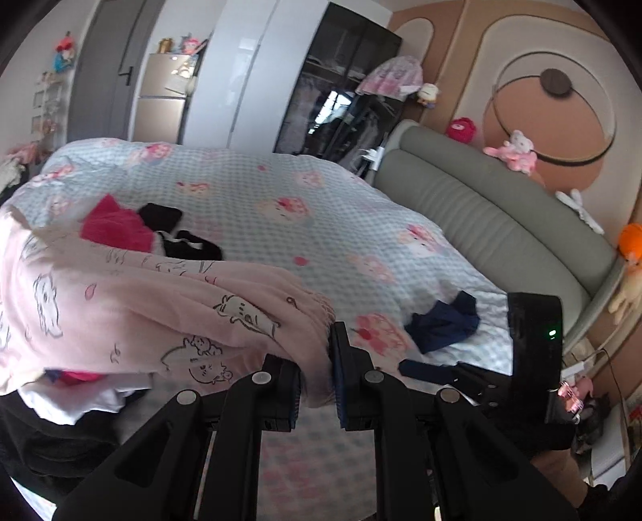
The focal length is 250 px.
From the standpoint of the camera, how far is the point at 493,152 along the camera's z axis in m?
0.884

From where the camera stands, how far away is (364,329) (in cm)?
50.8

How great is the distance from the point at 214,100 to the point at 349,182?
1341 mm

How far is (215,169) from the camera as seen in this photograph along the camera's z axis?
919 mm

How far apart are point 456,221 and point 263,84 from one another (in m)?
1.699

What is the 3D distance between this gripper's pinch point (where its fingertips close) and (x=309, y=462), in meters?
0.260

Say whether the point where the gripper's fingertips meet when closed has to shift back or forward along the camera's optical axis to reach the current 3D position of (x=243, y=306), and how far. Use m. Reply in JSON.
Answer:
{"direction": "back", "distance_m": 0.023}

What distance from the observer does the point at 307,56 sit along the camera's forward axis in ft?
4.917

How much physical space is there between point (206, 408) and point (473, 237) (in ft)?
3.767

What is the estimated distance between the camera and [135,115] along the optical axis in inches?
54.27

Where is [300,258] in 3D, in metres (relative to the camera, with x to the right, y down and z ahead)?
(-0.038, -0.017, 0.652)

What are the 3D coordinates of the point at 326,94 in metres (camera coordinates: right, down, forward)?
(0.106, -1.488, 1.793)

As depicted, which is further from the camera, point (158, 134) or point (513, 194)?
point (158, 134)

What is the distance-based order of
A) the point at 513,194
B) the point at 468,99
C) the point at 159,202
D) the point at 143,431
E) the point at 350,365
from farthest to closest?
the point at 468,99 > the point at 513,194 > the point at 159,202 > the point at 350,365 > the point at 143,431

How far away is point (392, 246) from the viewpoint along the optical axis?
2.784ft

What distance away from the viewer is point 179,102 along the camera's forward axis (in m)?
1.446

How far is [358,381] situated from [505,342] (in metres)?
0.662

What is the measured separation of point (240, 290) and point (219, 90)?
6.738 feet

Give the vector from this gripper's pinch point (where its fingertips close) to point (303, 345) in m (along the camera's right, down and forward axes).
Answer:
(-0.005, -0.001, -0.032)

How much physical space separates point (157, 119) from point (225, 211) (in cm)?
163.2

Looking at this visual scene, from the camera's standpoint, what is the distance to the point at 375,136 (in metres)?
2.166

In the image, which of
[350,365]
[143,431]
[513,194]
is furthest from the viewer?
[513,194]

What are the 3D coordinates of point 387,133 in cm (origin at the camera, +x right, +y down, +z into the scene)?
(56.5, -102.2, 167.4)

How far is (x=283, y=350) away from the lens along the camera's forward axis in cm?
9.7

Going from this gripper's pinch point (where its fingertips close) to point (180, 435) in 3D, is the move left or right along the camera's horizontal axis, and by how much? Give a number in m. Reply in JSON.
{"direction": "left", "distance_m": 0.039}

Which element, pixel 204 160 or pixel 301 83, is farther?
pixel 301 83
